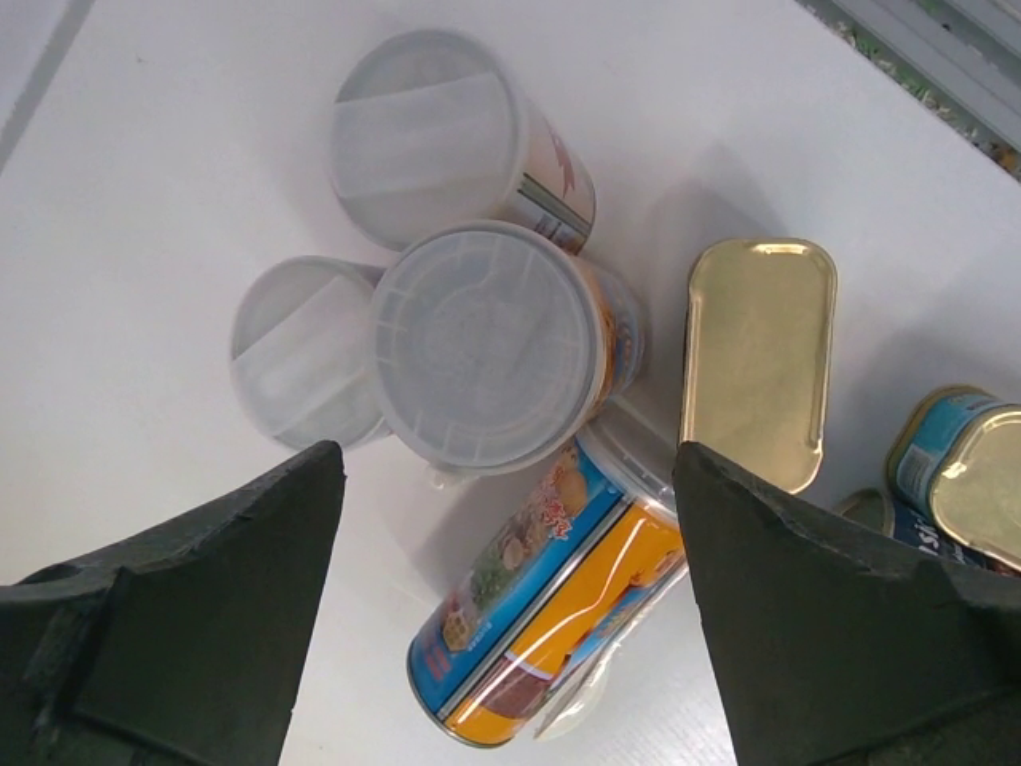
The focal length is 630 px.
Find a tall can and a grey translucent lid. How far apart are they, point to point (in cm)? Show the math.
Tall can: pixel (586, 551), depth ≈ 23.9 cm
Grey translucent lid: pixel (487, 350), depth ≈ 16.2 cm
Difference across the image ≈ 8.1 cm
Depth difference = 23.9 − 16.2 = 7.7 cm
Total distance = √(difference across the image² + depth difference²) = √(8.1² + 7.7²) = 11.2 cm
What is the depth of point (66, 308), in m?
0.395
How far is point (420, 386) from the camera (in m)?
0.168
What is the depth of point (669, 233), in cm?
28.1
